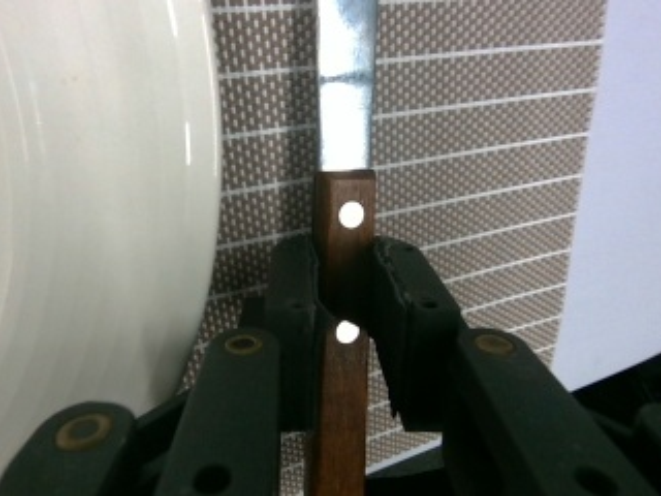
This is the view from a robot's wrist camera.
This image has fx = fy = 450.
Depth of the striped mat at pixel (x=474, y=135) from the viewer in mm?
Answer: 122 mm
is the spot at (x=533, y=395) further away than 80 mm from cam
Answer yes or no.
Answer: No
distance from camera to the spot at (x=364, y=34) in mm?
Answer: 78 mm
